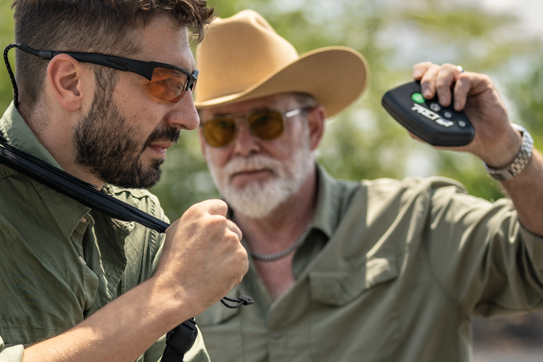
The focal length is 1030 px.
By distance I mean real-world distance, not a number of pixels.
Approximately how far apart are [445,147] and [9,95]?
19.3 m

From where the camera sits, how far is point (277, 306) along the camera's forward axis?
3137mm

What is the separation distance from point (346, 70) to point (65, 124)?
1945mm

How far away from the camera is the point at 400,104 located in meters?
2.71

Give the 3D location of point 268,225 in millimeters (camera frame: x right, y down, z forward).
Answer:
(-11, 147, 3431)

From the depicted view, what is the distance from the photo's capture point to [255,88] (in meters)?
3.40

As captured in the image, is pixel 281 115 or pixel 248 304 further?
pixel 281 115

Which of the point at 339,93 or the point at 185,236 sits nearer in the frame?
the point at 185,236

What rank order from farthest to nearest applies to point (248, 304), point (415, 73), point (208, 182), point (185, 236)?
point (208, 182), point (415, 73), point (248, 304), point (185, 236)

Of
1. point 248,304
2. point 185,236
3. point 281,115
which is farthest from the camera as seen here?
point 281,115

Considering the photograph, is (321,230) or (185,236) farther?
(321,230)

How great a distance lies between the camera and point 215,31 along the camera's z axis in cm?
359

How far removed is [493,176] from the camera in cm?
291

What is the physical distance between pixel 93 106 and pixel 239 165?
164cm

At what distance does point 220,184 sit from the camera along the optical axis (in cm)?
345

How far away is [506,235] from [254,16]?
3.97 feet

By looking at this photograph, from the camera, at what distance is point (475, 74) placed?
9.40ft

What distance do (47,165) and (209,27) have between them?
5.85ft

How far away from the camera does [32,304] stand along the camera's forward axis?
5.52 ft

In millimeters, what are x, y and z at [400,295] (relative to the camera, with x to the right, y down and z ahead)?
(399, 352, 3171)

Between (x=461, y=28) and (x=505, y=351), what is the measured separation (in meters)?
9.44

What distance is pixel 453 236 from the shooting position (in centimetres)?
320

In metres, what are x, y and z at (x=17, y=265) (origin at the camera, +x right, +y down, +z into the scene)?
(-0.42, 0.14, 1.68)
